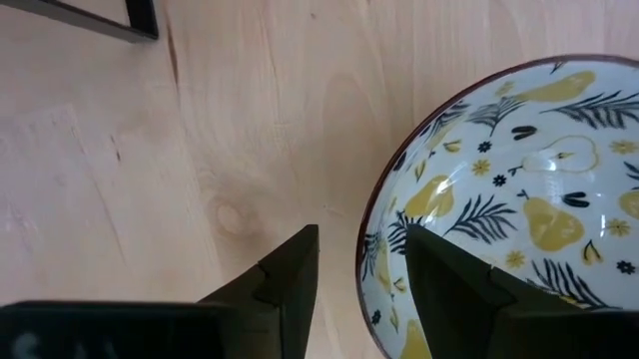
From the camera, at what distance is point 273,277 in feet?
0.224

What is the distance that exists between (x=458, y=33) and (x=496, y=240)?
0.096 metres

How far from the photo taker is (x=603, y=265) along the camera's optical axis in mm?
130

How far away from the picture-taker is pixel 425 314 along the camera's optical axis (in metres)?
0.084

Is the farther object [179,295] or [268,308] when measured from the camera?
[179,295]

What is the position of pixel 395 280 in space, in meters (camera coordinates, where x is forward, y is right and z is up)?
(0.130, 0.030, -0.039)

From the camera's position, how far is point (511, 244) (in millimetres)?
147

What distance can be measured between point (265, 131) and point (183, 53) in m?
0.050

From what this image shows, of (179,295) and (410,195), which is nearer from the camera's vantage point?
(410,195)

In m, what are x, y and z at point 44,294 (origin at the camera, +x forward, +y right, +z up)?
(0.168, -0.146, -0.059)

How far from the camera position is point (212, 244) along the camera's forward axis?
16.2 centimetres

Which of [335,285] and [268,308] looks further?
[335,285]

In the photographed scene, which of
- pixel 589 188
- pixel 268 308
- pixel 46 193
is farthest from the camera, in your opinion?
pixel 46 193

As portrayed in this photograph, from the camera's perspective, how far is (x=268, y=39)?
143 millimetres

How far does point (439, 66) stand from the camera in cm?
14.5

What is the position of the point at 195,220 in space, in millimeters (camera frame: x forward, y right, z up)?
(160, -63, -19)

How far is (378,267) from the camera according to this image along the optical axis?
0.373 ft

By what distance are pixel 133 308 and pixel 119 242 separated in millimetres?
151

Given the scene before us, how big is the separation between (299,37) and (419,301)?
0.117 metres

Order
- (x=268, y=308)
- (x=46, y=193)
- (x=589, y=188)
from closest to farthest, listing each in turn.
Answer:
(x=268, y=308), (x=589, y=188), (x=46, y=193)

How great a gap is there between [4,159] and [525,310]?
0.703ft

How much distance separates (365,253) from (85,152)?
0.465 feet

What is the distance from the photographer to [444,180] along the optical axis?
14.3 centimetres
